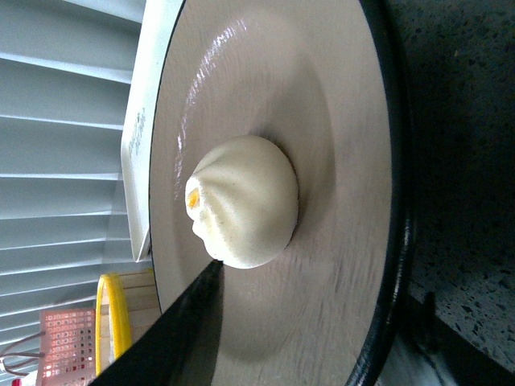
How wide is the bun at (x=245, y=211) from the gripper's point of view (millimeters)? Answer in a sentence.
My estimate is 45 mm.

